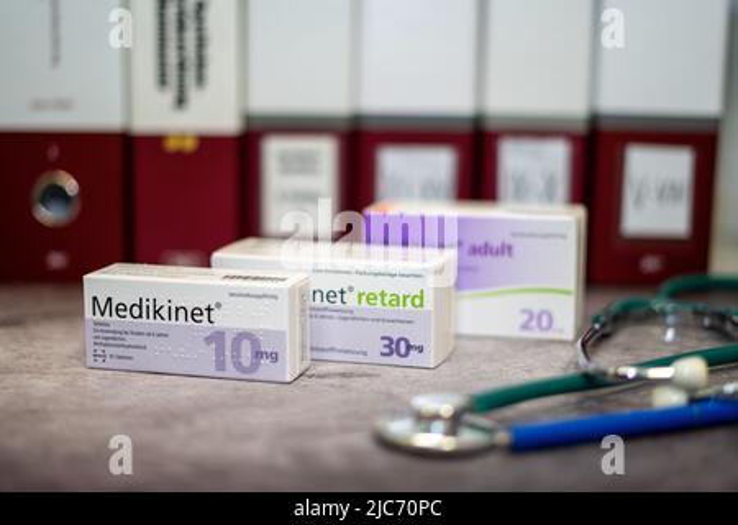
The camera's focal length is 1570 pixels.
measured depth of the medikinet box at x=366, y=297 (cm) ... 73
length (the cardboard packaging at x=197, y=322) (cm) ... 10
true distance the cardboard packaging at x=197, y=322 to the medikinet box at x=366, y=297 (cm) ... 8
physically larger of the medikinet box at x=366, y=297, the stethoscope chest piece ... medikinet box
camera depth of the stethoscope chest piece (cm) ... 62
